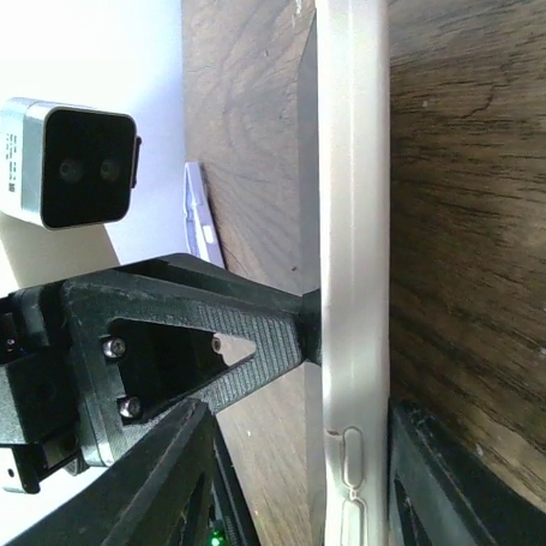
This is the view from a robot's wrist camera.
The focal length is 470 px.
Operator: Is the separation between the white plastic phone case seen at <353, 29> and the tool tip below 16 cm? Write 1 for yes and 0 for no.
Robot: 1
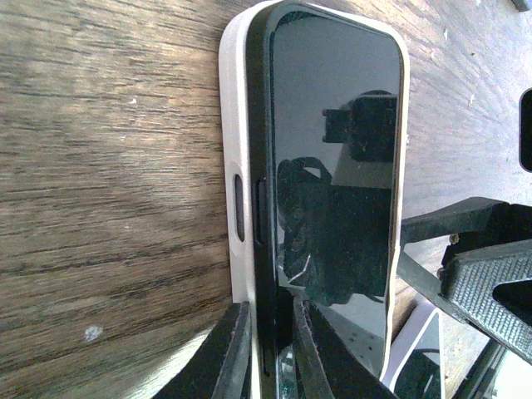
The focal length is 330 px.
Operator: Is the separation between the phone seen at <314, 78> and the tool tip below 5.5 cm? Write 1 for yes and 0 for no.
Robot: 0
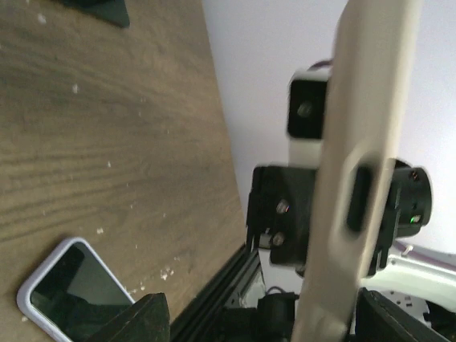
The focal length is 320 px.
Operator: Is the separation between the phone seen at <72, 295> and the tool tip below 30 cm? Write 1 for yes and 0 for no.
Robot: 1
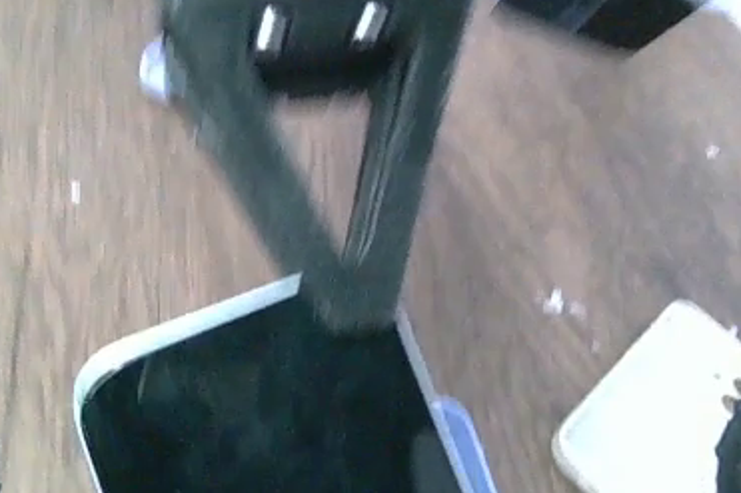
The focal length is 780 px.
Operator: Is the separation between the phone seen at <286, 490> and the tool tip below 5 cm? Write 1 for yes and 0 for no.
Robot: 0
